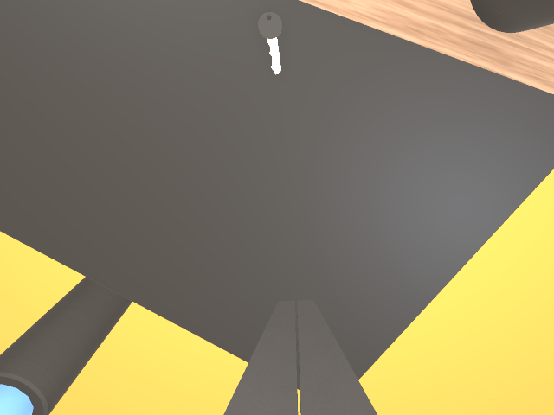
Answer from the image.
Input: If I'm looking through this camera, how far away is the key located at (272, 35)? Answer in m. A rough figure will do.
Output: 0.31 m
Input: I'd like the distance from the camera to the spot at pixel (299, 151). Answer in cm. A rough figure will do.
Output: 34 cm
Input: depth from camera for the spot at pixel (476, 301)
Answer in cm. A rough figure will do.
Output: 132 cm
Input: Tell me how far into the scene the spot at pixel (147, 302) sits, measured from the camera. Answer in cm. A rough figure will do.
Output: 40 cm
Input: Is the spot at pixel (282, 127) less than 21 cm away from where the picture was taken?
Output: no
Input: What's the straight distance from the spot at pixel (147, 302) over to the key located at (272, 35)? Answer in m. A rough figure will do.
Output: 0.30 m
